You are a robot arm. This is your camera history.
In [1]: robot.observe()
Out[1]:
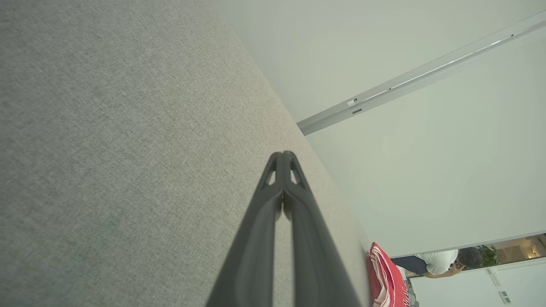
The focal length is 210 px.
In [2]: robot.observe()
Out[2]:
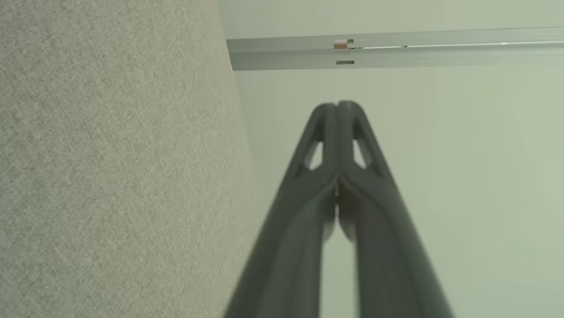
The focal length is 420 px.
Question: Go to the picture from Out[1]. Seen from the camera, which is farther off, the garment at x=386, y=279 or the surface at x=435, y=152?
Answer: The surface at x=435, y=152

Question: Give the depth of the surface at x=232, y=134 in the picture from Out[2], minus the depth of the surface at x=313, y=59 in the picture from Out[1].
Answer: -8.4 inches

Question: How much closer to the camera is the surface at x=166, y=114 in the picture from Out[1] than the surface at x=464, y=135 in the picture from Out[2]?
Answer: 25.4 inches

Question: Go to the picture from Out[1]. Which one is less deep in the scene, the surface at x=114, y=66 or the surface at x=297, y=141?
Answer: The surface at x=114, y=66

